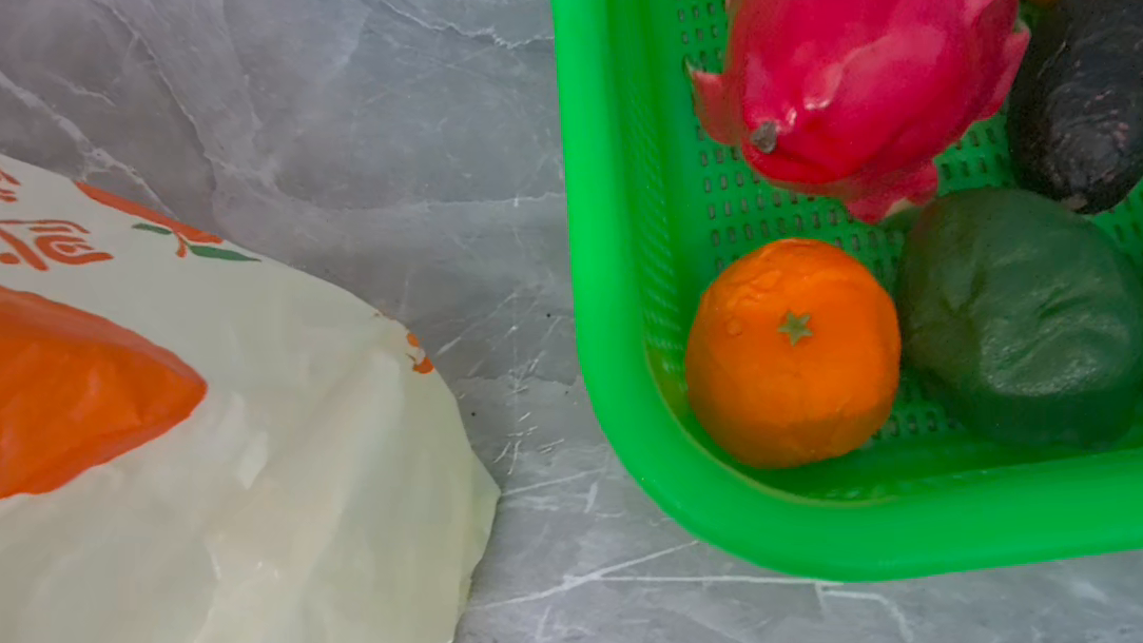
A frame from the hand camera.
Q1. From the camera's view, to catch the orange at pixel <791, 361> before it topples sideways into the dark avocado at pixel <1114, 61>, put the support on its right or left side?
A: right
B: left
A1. A

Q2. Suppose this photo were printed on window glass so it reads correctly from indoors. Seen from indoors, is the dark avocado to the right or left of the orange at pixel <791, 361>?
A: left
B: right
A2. B

